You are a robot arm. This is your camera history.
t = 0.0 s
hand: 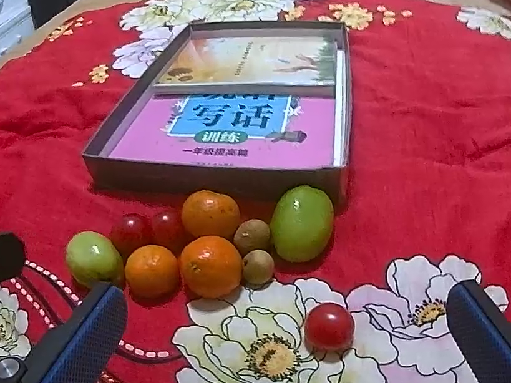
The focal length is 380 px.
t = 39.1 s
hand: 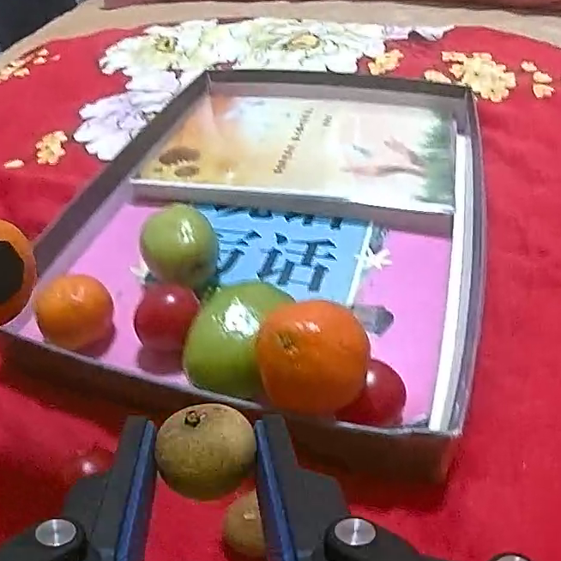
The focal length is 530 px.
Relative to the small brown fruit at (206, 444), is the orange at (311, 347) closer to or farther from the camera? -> Farther
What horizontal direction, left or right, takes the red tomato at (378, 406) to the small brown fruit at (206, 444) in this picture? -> Left
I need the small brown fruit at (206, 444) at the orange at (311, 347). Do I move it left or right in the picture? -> Right
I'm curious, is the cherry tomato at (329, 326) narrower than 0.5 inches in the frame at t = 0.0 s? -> Nope
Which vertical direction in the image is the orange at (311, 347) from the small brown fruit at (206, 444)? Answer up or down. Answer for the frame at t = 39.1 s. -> Up
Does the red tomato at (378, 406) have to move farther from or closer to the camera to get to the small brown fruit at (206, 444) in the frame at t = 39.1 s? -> Closer
